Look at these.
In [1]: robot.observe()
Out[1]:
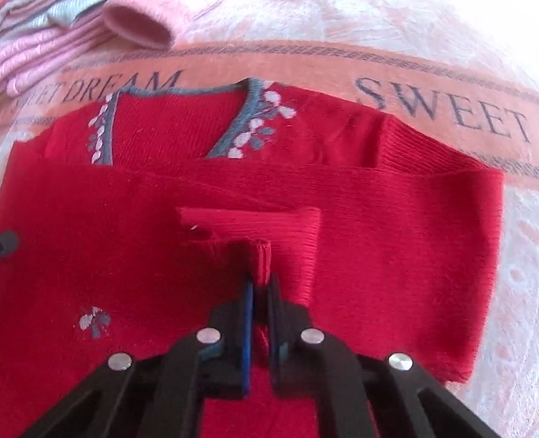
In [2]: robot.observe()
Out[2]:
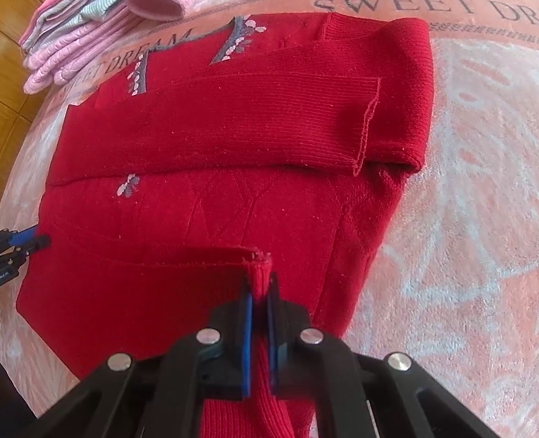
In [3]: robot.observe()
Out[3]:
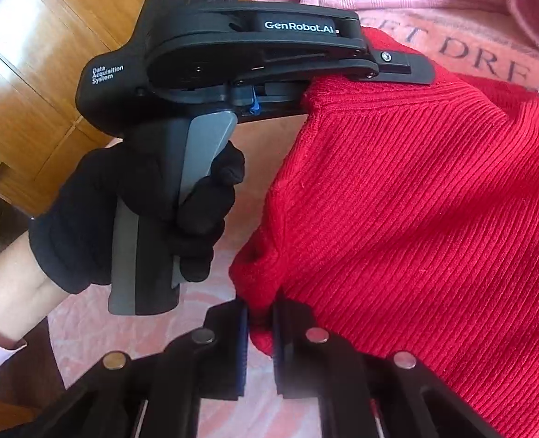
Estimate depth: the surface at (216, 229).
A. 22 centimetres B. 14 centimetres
B
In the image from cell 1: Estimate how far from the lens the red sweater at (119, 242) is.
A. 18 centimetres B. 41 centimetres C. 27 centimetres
A
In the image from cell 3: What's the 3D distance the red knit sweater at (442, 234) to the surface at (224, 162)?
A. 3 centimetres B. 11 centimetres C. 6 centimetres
B
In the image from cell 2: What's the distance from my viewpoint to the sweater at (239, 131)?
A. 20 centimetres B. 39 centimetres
A
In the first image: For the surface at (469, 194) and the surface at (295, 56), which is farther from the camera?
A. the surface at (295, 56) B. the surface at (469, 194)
A
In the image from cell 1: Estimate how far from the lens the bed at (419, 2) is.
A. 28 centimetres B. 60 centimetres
A
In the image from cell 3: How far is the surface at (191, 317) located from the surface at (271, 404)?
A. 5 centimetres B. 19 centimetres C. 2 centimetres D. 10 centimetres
D
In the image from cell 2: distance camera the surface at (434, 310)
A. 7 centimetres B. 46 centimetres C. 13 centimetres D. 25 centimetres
C
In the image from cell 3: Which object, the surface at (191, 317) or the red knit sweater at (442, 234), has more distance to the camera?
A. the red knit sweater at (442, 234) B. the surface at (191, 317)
B
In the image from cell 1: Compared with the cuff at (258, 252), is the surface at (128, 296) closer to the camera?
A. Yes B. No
B
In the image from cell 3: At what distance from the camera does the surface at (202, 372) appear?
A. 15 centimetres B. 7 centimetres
B
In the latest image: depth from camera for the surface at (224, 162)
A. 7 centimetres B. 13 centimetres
B
